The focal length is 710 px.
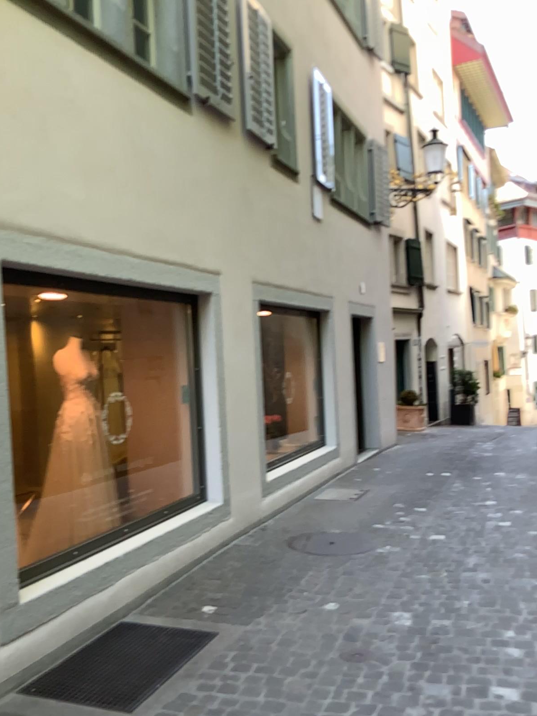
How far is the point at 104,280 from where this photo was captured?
4340 mm

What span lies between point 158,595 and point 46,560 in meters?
0.83

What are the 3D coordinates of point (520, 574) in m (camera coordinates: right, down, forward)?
(1.61, 1.38, 4.54)

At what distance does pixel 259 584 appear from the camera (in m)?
4.65

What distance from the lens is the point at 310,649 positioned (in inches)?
143

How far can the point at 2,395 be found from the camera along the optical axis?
11.4 feet

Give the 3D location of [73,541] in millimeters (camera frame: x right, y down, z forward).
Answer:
(-1164, 1090, 4234)

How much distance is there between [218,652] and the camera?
3664mm

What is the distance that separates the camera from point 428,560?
4.96 m

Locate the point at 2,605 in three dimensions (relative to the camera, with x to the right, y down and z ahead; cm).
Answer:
(-126, 117, 336)

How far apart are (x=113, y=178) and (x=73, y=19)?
897mm

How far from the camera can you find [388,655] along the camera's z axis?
3496mm

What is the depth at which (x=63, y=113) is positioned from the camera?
3990 millimetres

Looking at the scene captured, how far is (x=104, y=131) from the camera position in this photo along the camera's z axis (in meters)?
4.36
